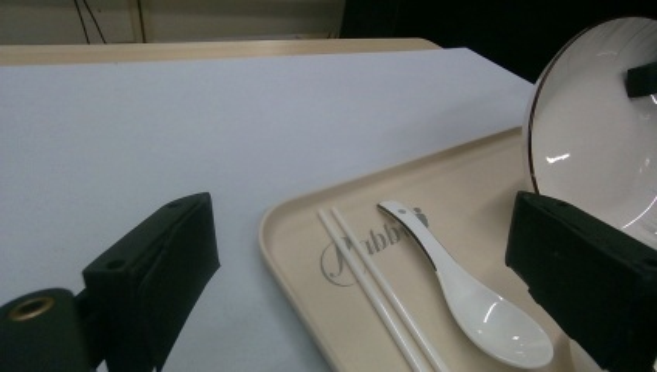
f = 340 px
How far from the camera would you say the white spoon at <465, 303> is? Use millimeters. 192 millimeters.
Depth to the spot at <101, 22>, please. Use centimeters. 121.2 centimeters from the camera.
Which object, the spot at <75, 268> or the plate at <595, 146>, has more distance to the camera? The plate at <595, 146> sits farther back.
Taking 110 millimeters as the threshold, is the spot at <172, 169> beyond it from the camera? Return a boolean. true
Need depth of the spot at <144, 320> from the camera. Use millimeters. I'd say 62 millimeters.
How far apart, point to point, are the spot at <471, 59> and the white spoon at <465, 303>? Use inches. roughly 21.3 inches
